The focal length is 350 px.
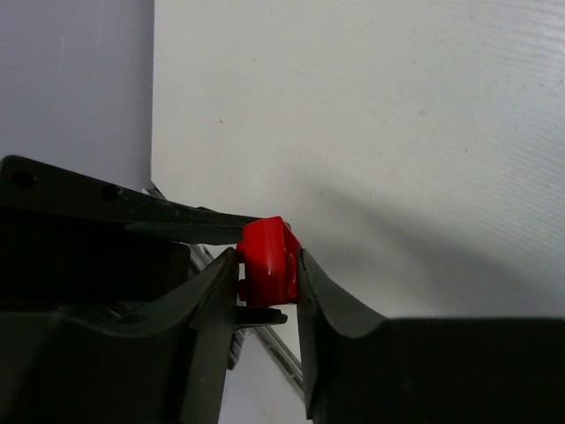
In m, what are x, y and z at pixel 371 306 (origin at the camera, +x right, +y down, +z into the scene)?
(0.078, 0.078, 0.305)

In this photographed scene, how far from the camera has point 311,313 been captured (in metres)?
0.09

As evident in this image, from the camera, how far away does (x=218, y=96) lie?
17.41 inches

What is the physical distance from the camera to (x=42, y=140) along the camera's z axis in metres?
0.61

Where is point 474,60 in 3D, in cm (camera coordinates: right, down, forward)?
(11.6, -9.5, 20.7)

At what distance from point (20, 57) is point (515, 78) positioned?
0.66 meters

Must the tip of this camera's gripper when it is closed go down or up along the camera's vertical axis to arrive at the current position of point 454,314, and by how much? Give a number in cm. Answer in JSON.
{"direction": "down", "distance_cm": 5.2}

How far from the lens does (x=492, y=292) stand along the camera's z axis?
22.2 centimetres

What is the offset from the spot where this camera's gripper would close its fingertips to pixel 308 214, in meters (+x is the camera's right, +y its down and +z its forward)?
(0.032, -0.020, 0.198)

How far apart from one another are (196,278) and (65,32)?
24.74 inches

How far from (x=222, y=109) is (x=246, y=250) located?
34.5 cm

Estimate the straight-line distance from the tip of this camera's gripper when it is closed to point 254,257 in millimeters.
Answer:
17

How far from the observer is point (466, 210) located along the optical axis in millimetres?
226

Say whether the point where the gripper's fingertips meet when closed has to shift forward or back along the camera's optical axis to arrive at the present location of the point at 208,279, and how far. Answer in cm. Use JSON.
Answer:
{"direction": "back", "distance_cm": 4.5}

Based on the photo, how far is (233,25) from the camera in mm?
390

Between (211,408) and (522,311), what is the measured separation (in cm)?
20.4

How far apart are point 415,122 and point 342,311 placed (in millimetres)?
201

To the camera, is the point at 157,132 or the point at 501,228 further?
the point at 157,132

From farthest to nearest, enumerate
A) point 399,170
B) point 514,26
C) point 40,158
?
point 40,158, point 399,170, point 514,26

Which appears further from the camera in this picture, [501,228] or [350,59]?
[350,59]

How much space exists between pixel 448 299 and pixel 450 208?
0.215 feet

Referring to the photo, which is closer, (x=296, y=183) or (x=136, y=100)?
(x=296, y=183)

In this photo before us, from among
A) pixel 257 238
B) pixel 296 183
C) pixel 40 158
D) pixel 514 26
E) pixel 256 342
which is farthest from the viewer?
pixel 40 158

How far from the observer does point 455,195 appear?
0.23 metres

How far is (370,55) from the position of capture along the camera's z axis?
0.26 m

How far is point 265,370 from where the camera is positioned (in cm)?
46.3

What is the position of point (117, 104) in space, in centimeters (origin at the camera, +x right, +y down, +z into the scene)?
(-31.1, -21.2, 64.7)
